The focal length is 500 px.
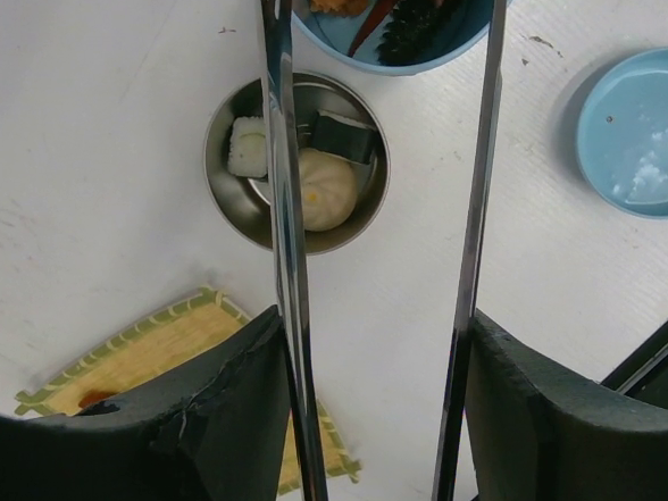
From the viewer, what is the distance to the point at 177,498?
0.066 metres

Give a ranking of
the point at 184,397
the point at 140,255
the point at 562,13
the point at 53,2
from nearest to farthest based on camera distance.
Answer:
the point at 184,397 → the point at 562,13 → the point at 53,2 → the point at 140,255

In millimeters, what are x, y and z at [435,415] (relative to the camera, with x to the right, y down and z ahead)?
(92, 148, 435)

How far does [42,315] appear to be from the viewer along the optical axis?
434 mm

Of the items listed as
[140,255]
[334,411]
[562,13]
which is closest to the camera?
[562,13]

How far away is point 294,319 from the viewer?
0.137m

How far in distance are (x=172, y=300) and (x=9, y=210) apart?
13.9 cm

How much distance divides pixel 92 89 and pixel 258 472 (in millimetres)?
344

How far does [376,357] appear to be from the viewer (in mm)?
420

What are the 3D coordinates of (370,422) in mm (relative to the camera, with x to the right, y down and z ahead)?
(34, 155, 443)

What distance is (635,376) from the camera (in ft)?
1.341

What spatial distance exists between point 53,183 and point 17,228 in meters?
0.052

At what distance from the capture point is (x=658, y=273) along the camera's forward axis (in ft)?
1.212

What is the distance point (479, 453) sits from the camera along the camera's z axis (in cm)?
11.1

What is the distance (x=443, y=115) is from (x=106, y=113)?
9.55 inches

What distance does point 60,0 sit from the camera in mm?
348

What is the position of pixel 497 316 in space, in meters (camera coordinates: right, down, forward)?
(0.135, 0.054, 0.395)

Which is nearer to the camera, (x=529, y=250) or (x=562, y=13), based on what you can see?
(x=562, y=13)

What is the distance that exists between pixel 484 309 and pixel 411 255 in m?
0.077

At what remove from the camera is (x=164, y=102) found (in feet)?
1.193

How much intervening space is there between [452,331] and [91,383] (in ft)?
1.025

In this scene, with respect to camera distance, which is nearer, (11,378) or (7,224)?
(7,224)

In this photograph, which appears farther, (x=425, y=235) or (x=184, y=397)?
(x=425, y=235)
